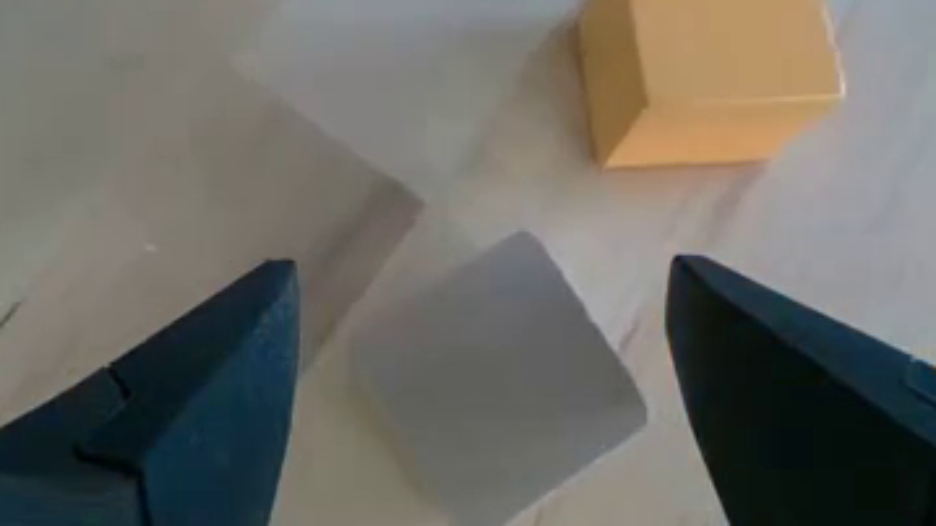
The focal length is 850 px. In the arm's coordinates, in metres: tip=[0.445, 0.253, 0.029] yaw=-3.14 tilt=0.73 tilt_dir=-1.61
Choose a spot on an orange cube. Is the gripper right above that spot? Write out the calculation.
Orange cube: at (713, 69)
Going straight down, the gripper lands at: (493, 293)
Error right in the image ≈ 0.033 m
Error up in the image ≈ 0.033 m
Image right, in the arm's axes = (cos(yaw), sin(yaw)) = (cos(-3.14), sin(-3.14)) = (-1.000, -0.002)
Image up, in the arm's axes = (-sin(yaw), cos(yaw)) = (0.002, -1.000)
Move = error right · image right + error up · image up = 0.033 · (-1.000, -0.002) + 0.033 · (0.002, -1.000) = (-0.033, -0.033) m
New position = tip + move = (0.445, 0.253) + (-0.033, -0.033) = (0.412, 0.220) m
Length of the move = √((-0.033)² + (-0.033)²) = 0.047 m
Lined up (within 0.02 m)? 0.047 ≥ 0.02, so no
